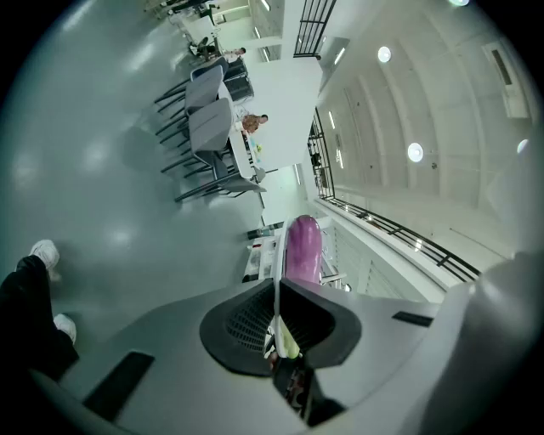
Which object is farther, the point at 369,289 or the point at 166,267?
the point at 369,289

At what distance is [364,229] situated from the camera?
2624 mm

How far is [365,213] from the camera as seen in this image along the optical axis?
13.061ft

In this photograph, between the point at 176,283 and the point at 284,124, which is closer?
the point at 176,283

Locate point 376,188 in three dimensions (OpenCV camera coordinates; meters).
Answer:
(5.247, -1.481, 5.527)

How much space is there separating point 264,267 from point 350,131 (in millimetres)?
8596

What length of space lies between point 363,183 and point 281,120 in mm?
5920

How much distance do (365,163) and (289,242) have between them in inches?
330.61

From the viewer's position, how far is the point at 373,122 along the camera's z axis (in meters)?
4.451

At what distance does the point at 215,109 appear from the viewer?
795mm

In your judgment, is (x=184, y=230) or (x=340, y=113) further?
(x=340, y=113)

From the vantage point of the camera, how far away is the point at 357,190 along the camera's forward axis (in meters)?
6.400

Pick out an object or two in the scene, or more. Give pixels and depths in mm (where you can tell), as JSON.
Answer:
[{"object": "eggplant", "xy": [303, 247], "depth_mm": 143}, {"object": "plate", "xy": [277, 285]}]

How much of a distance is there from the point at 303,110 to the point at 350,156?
509.5 centimetres

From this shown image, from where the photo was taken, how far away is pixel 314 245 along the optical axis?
14.6 cm

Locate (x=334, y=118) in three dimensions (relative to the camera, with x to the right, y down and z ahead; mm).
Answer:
(3949, -6443, 6744)

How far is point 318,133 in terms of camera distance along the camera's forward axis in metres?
5.415

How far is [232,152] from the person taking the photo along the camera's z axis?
1046mm
